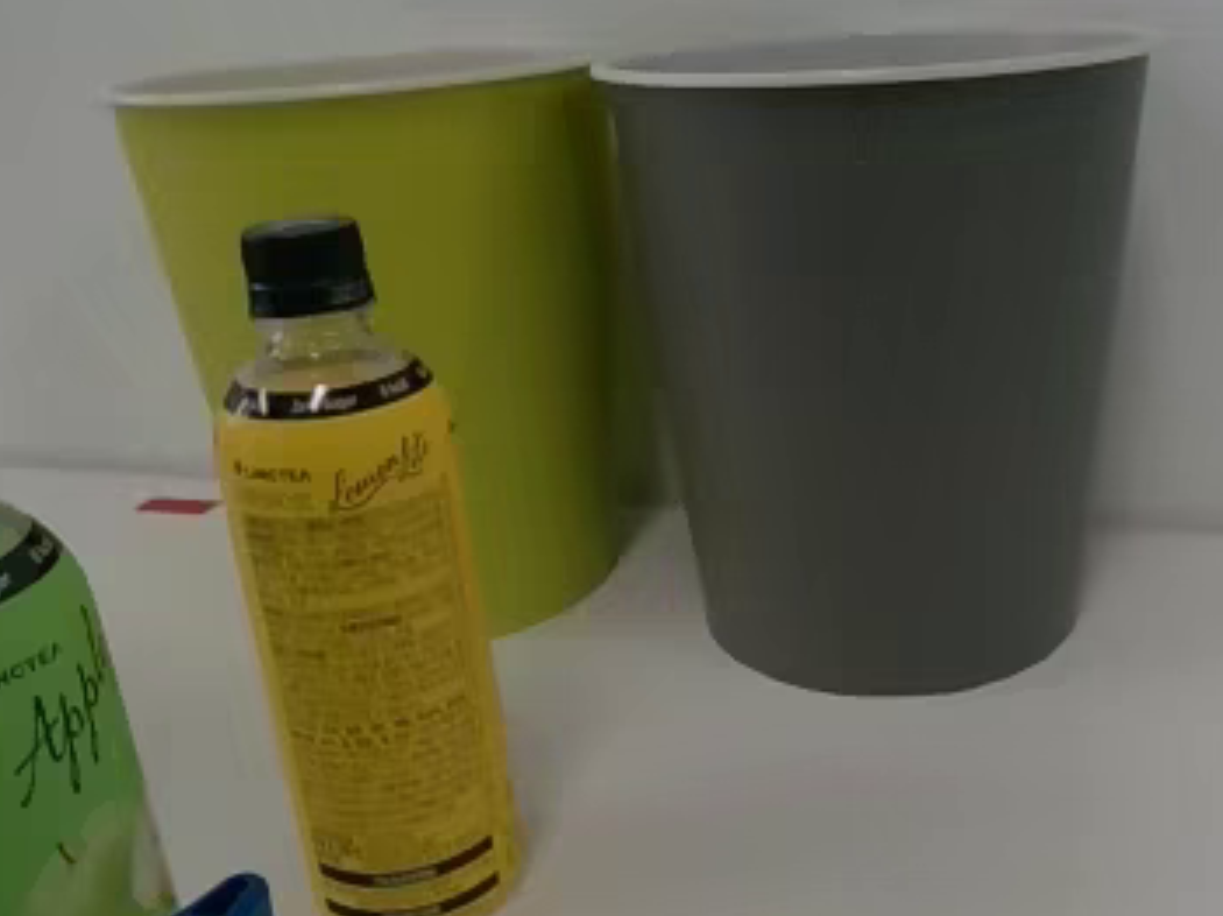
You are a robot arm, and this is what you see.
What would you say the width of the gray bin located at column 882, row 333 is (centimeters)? around 16.0 cm
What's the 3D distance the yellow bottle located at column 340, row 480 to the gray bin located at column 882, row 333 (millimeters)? around 186 mm
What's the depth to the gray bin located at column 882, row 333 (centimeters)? around 45.2 cm
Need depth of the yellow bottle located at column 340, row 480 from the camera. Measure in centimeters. around 34.6 cm
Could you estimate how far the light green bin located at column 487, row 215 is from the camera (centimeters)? around 50.5 cm
